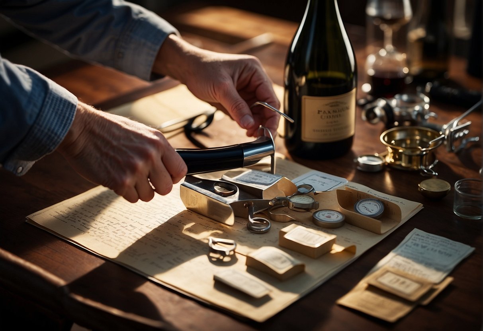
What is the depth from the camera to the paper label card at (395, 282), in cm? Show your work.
Opposite edges: (371, 274), (425, 293)
Physical size across the view: about 7.0 cm
Apparent size = sqrt((425 - 371)^2 + (293 - 274)^2) = 57 px
Focal length: about 530 px
Distance from the camera = focal length * physical size / apparent size = 530 * 7.0 / 57 = 65.1 cm
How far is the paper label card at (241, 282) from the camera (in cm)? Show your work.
Opposite edges: (217, 271), (268, 294)
Physical size across the view: about 6.8 cm
Apparent size = sqrt((268 - 217)^2 + (294 - 271)^2) = 56 px
Distance from the camera = focal length * physical size / apparent size = 530 * 6.8 / 56 = 64.4 cm
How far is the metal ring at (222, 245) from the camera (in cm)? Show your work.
Opposite edges: (208, 244), (236, 248)
Physical size across the view: about 3.9 cm
Apparent size = sqrt((236 - 208)^2 + (248 - 244)^2) = 28 px
Distance from the camera = focal length * physical size / apparent size = 530 * 3.9 / 28 = 73.8 cm
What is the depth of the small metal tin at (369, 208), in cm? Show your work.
Opposite edges: (355, 203), (384, 211)
Physical size across the view: about 4.5 cm
Apparent size = sqrt((384 - 355)^2 + (211 - 203)^2) = 30 px
Distance from the camera = focal length * physical size / apparent size = 530 * 4.5 / 30 = 79.5 cm
